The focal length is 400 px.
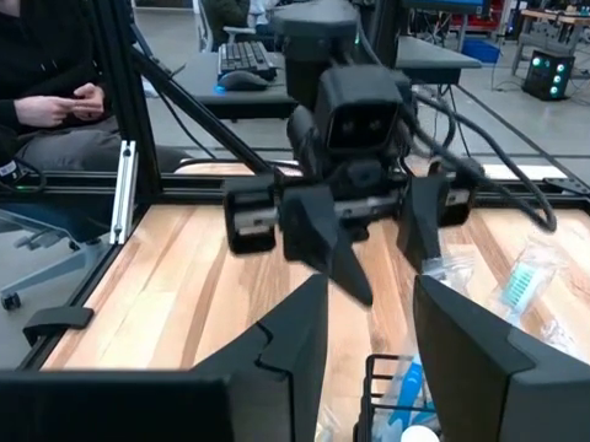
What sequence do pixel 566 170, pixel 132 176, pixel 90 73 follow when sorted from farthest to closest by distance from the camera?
pixel 566 170 → pixel 90 73 → pixel 132 176

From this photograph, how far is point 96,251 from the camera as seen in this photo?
67.02 inches

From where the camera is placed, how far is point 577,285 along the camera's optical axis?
479 mm

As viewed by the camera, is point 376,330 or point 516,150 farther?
point 516,150

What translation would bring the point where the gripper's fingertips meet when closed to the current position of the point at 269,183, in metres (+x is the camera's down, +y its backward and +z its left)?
(-0.043, -0.154, 0.037)

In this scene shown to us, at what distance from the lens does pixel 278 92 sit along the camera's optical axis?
0.998 meters

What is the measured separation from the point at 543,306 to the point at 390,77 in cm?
36.6

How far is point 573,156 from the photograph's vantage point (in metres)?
3.007

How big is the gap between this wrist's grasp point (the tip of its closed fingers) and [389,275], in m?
0.413

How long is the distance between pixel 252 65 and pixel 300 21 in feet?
2.910

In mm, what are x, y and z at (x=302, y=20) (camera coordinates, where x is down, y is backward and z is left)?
(-137, -273, -6)

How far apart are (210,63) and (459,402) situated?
133.3 cm

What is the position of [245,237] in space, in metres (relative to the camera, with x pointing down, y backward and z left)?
(0.011, -0.272, 0.032)

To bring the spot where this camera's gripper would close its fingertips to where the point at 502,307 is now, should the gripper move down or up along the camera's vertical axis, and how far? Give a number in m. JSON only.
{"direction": "down", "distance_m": 0.035}

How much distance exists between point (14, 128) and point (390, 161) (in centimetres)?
126.1

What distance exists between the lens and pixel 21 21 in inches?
48.67

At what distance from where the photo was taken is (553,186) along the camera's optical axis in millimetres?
671

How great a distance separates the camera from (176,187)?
0.683m

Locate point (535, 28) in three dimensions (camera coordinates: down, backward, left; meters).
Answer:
(-2.517, -4.900, -3.137)

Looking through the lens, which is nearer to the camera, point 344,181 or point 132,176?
point 344,181

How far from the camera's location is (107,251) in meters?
0.558

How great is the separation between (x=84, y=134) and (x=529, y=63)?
555.9 centimetres

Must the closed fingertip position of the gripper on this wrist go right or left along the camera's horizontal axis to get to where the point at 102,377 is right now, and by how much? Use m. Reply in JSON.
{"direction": "left", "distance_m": 0.038}

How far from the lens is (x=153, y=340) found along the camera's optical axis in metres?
0.426

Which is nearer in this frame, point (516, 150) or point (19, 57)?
point (19, 57)

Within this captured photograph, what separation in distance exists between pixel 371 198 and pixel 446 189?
5.1 cm

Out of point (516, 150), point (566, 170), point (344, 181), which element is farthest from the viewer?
point (516, 150)
